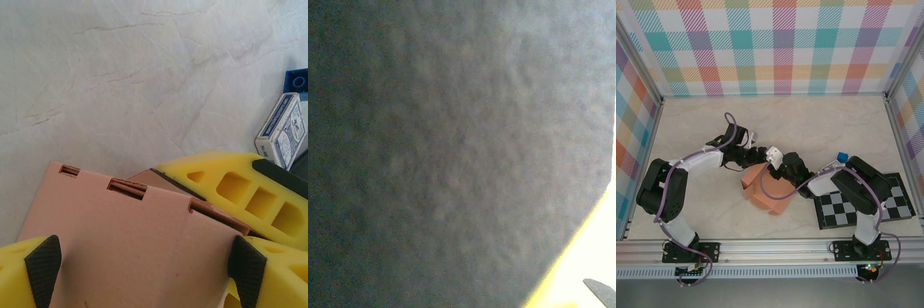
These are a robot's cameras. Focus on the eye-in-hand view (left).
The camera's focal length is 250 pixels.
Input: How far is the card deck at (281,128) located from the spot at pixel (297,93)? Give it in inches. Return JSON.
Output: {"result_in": 2.5}
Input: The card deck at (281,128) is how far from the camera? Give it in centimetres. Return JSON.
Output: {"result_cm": 29.6}
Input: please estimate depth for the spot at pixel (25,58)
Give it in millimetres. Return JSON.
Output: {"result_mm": 126}
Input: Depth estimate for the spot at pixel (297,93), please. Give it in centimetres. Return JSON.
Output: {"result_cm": 32.1}
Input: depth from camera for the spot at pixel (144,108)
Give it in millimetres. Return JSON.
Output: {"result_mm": 182}
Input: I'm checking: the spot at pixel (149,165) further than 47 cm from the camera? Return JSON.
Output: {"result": false}
